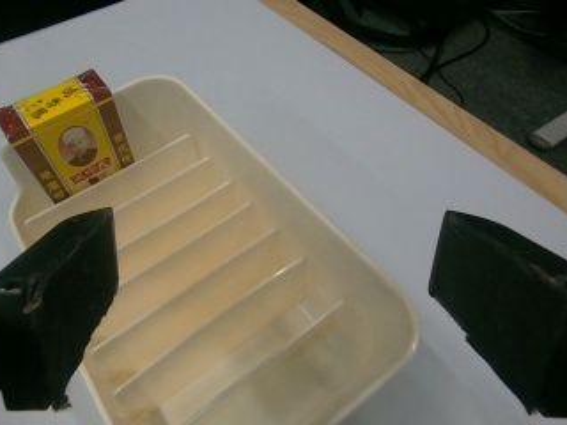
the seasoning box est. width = 5.6 centimeters
